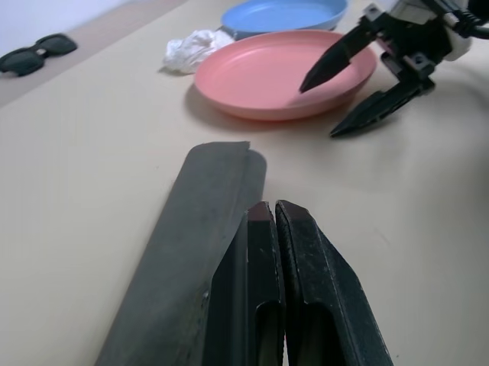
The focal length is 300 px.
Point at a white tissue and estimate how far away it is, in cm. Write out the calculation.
Position in the image: (186, 53)
Edges: (167, 68), (214, 31)
Apparent size = sqrt((214 - 167)**2 + (68 - 31)**2) = 60 px
Actual size ~ 7.7 cm
Depth = focal length * actual size / apparent size = 300 * 7.7 / 60 = 38.5 cm
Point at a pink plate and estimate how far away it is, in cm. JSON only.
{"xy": [245, 68], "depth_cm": 36.6}
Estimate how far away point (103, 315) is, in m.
0.166
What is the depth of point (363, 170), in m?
0.219
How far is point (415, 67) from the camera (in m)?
0.222
